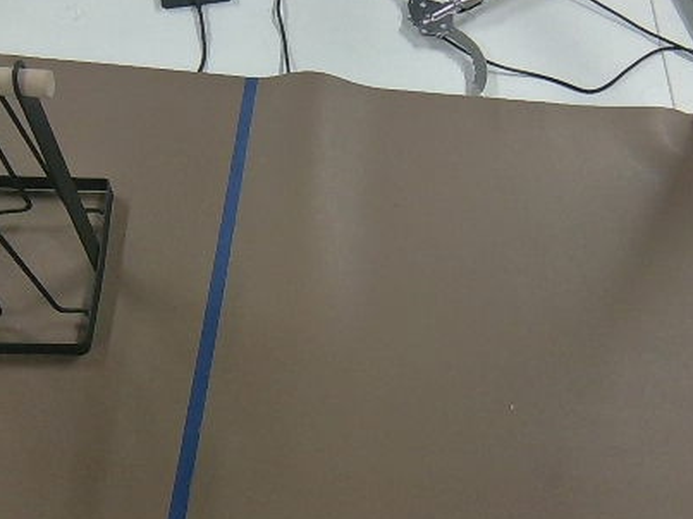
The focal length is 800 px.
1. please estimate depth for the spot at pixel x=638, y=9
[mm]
879 mm
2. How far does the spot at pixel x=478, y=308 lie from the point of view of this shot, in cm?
54.5 cm
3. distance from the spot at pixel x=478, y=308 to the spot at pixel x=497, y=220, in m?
0.077 m
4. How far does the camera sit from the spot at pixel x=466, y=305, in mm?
546 mm
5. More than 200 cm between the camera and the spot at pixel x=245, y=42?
no
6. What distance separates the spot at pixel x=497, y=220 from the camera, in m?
0.585 m
